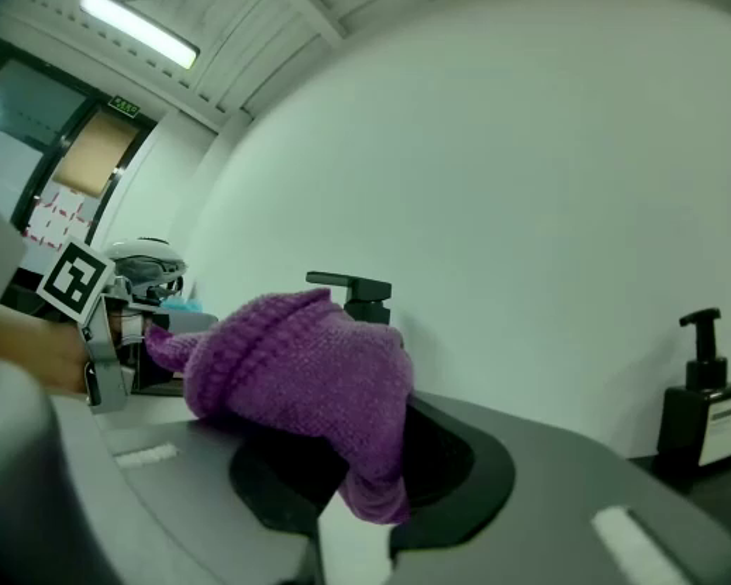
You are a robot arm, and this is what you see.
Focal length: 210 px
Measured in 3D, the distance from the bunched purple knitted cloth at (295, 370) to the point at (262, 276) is 20.2 in.
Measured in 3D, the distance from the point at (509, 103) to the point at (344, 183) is 13.8 in.
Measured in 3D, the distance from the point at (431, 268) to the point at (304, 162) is 21.1 in.
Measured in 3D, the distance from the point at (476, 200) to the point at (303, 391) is 11.4 in.
